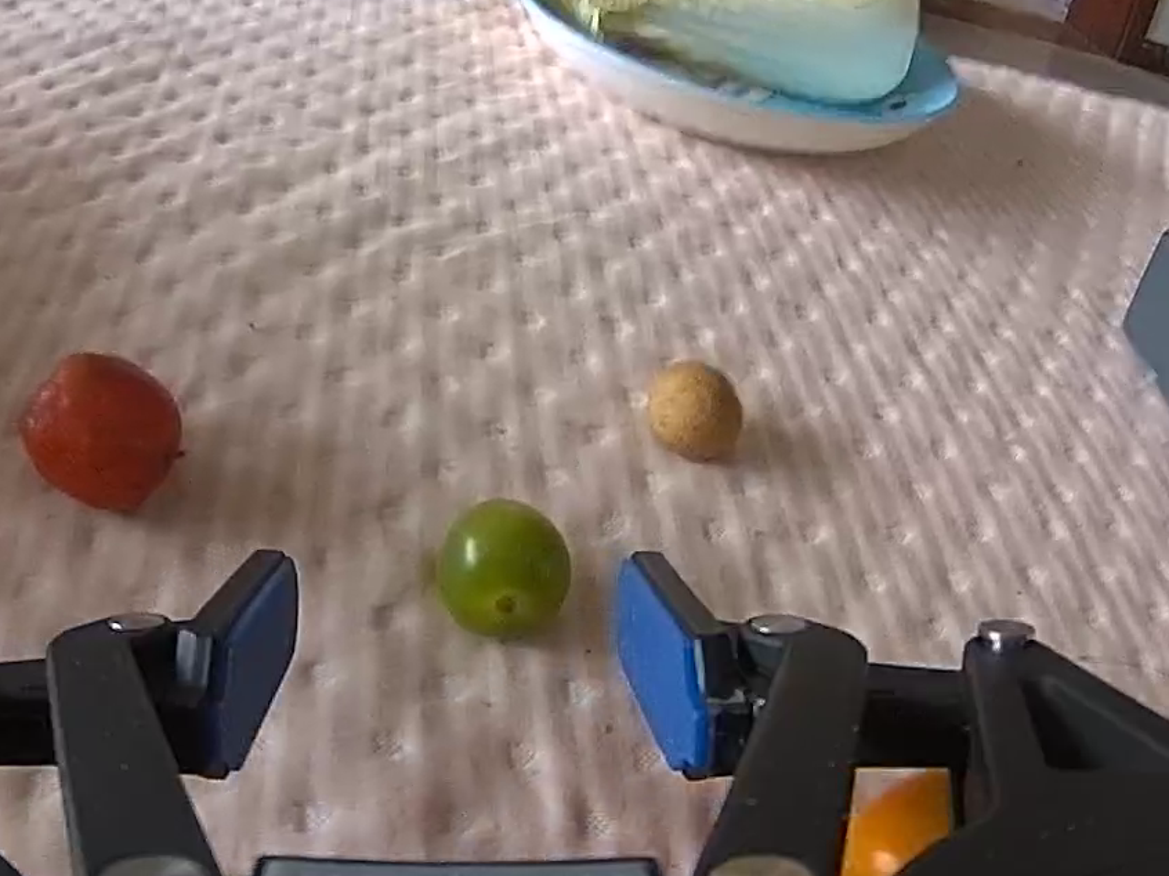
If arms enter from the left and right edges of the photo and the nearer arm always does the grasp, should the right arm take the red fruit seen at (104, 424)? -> No
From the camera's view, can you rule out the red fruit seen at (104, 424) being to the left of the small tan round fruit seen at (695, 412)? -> No
